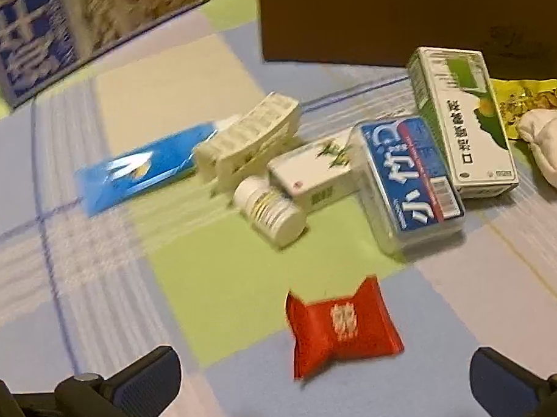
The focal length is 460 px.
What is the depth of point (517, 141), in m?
0.379
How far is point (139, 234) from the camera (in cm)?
30.8
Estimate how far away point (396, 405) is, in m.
0.244
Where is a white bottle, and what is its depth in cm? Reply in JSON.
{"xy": [277, 218], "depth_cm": 28.9}
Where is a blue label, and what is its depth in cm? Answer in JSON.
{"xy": [409, 166], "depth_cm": 28.9}
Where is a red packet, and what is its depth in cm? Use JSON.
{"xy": [348, 328], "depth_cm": 24.5}
